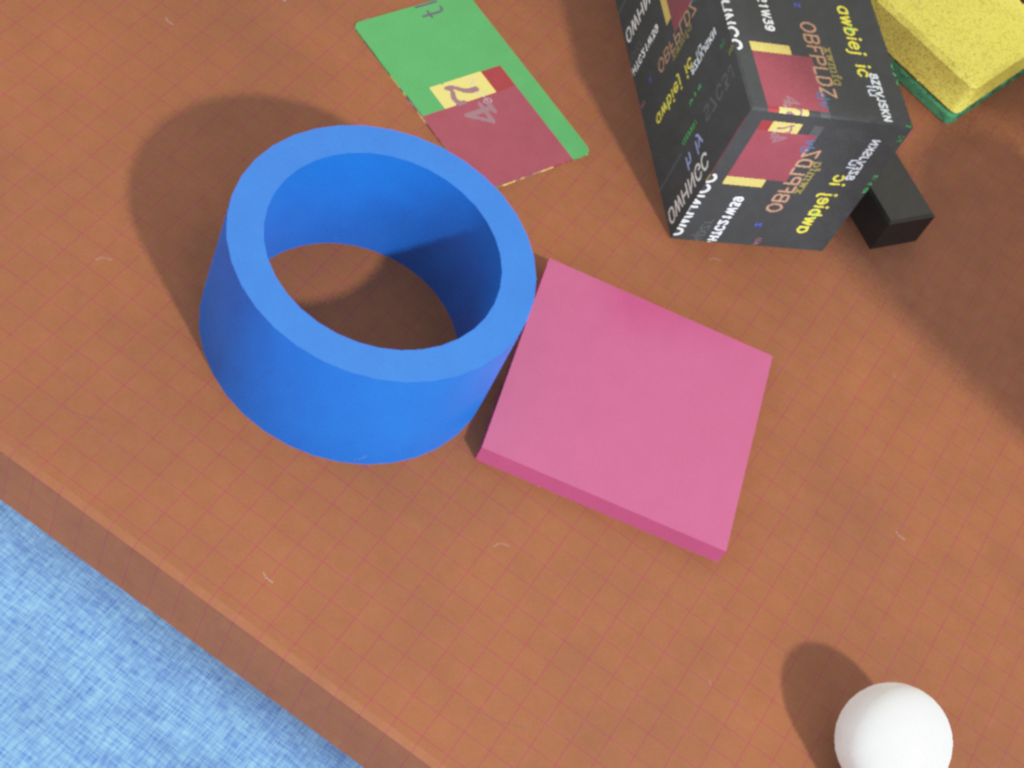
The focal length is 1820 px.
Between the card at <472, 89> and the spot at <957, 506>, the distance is 233 mm.
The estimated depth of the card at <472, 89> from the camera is 681 mm.
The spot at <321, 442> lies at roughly 566 mm from the camera.
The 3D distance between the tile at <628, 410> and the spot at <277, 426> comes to 121 mm.
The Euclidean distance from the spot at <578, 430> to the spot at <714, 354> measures 66 mm.
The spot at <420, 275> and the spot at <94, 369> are 119 mm apart.
